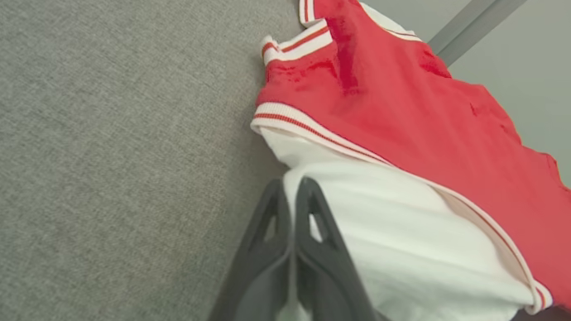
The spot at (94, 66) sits 16.3 cm from the camera.
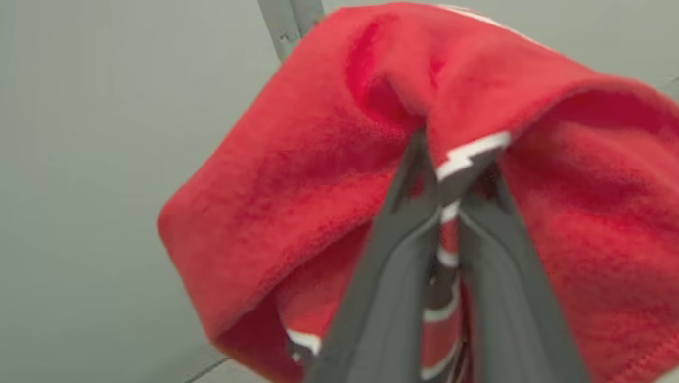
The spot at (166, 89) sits 47.1 cm from the camera.
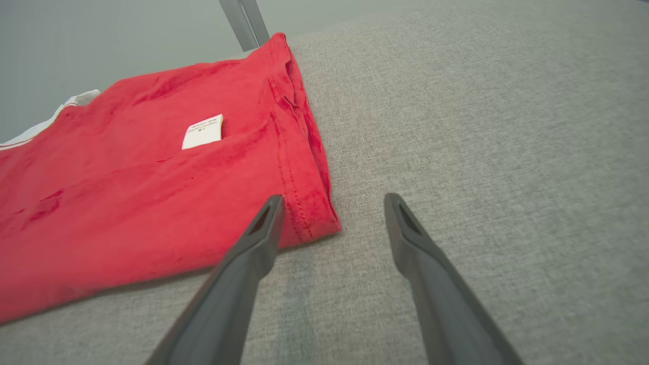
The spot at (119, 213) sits 14.5 cm from the camera.
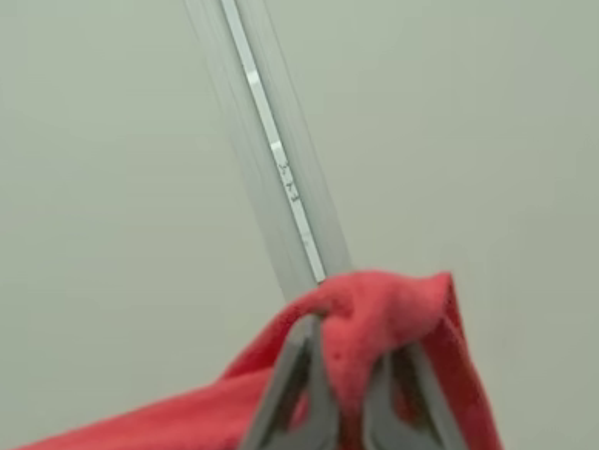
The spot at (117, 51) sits 73.3 cm from the camera.
